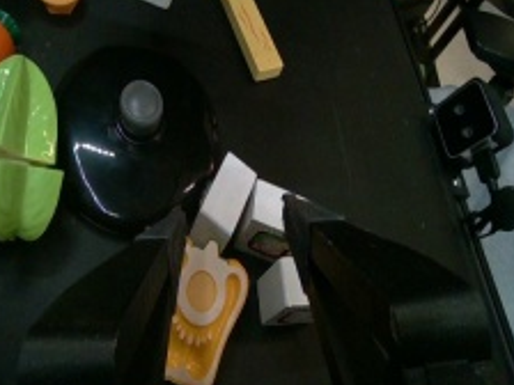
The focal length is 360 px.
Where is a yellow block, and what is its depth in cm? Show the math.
Position in the image: (253, 30)
Edge pixels: (237, 37), (264, 25)
Apparent size = √((264 − 237)² + (37 − 25)²) = 30 px
True size ≈ 2.8 cm
Distance from the camera = focal length × true size ÷ apparent size = 360 × 2.8 ÷ 30 = 33.6 cm
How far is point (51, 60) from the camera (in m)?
0.260
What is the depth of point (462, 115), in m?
0.328
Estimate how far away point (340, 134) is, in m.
0.319
